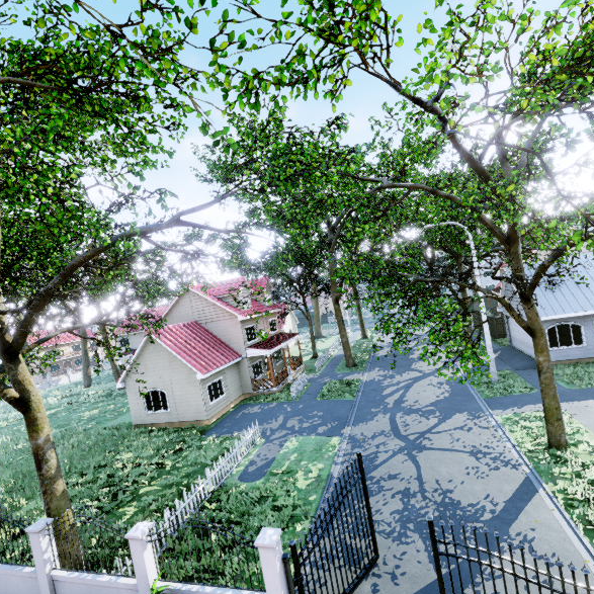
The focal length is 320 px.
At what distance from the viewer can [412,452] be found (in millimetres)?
13328

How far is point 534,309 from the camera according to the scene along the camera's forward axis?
11664mm

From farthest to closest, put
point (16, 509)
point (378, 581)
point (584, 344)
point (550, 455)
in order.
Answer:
point (584, 344)
point (16, 509)
point (550, 455)
point (378, 581)

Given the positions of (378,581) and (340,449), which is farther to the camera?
(340,449)

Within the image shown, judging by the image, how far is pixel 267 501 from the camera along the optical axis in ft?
38.0

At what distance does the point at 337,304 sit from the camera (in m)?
29.3

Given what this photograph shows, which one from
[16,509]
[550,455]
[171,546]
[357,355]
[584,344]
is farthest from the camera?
[357,355]

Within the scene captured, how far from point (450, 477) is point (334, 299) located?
19.1 metres

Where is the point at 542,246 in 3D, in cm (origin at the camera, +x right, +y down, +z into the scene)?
(662, -134, 873)

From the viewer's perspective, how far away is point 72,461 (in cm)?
1748

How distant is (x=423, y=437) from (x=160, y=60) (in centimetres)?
1607

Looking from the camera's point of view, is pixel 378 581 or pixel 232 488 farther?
pixel 232 488

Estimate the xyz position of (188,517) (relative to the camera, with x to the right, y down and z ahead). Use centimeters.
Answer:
(-381, 778, 1119)

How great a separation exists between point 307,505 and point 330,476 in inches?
70.4

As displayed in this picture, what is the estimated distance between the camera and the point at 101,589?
7.82 meters

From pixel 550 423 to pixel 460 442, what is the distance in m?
3.33

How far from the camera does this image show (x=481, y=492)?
10.2 metres

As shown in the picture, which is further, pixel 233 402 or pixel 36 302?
pixel 233 402

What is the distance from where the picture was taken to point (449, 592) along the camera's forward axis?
7169 millimetres

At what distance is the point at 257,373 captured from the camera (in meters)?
26.3

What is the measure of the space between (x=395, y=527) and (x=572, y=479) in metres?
5.87

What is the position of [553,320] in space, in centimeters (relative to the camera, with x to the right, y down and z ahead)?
(1591, 149, 2002)

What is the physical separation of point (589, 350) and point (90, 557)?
26.5 meters
